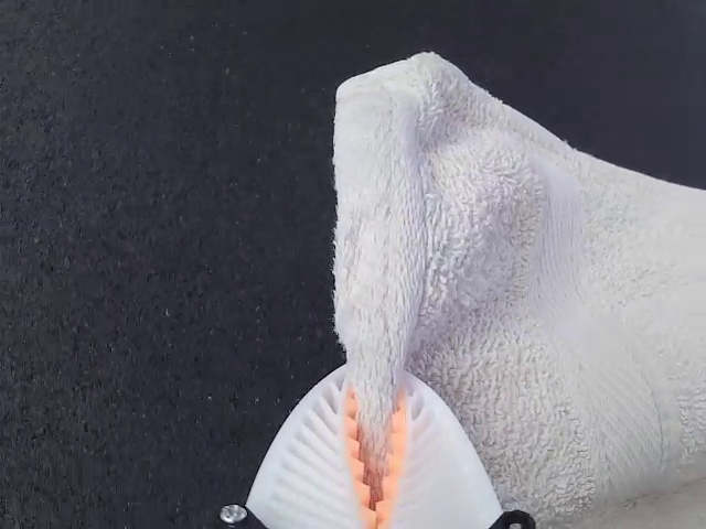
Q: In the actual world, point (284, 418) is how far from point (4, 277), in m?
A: 0.100
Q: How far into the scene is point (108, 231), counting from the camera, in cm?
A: 17.0
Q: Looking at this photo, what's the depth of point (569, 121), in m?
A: 0.223
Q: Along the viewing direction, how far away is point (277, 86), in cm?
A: 19.7
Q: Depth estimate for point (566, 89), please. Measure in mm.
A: 228
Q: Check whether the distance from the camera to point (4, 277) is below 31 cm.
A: yes
